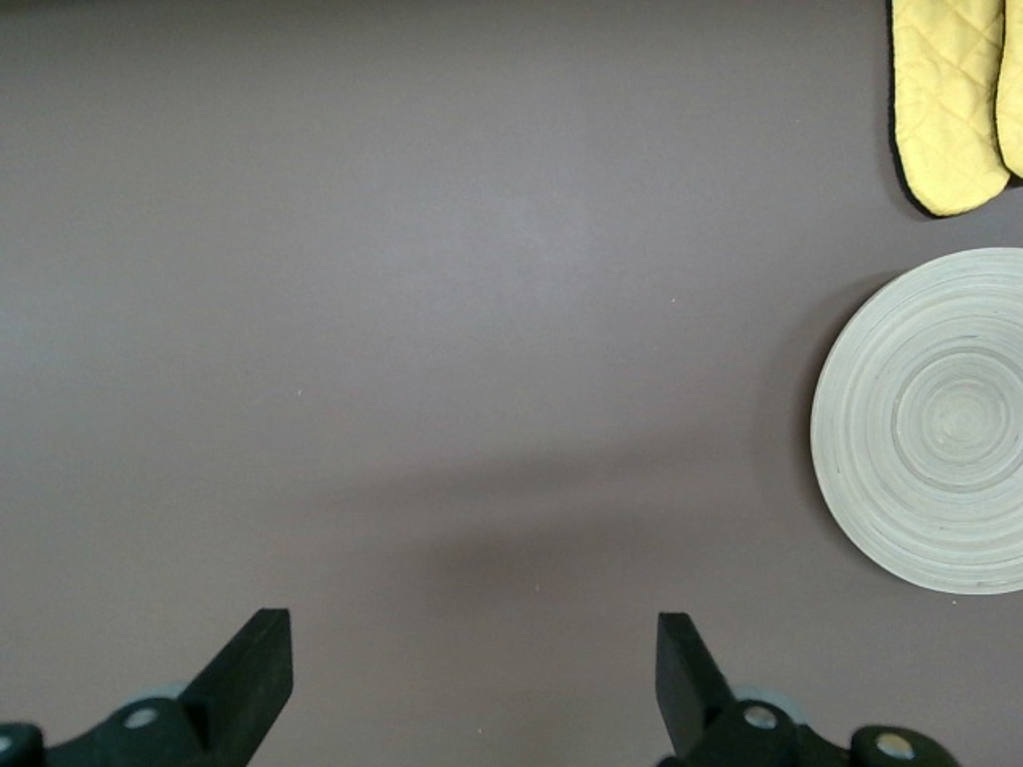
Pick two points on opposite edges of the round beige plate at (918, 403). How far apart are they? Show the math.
Actual size ≈ 27.4 cm
Edges: (917, 269), (917, 584)
Size in the image = 584 - 269 = 315 px
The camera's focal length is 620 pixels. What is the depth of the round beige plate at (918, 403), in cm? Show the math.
Depth = focal length · actual size / size in the image = 620 · 27.4 / 315 = 53.9 cm
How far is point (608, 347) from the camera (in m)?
0.550
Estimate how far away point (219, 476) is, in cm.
56.6
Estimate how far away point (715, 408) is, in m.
0.555
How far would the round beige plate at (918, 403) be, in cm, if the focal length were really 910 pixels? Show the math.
Depth = focal length · actual size / size in the image = 910 · 27.4 / 315 = 79.2 cm
